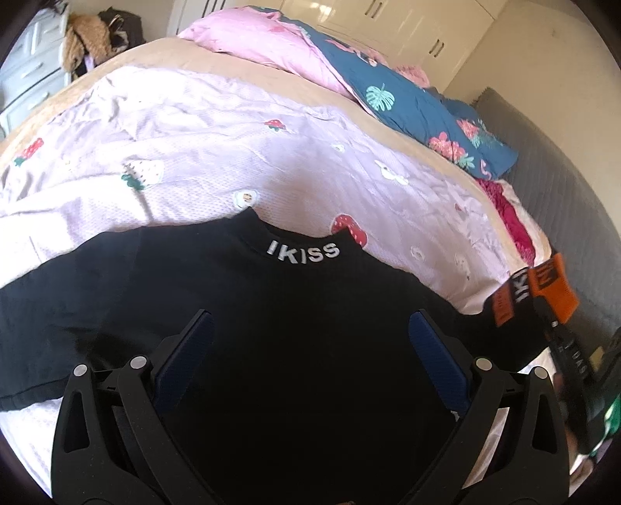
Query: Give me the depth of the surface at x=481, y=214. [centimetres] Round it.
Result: 64 centimetres
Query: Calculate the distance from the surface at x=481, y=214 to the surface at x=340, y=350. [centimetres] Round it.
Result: 71 centimetres
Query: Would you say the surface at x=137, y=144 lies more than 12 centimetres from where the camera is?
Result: yes
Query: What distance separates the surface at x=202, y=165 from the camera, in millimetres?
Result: 302 millimetres
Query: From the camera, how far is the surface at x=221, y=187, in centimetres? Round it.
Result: 30 centimetres
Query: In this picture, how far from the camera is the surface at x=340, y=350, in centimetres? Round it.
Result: 23 centimetres
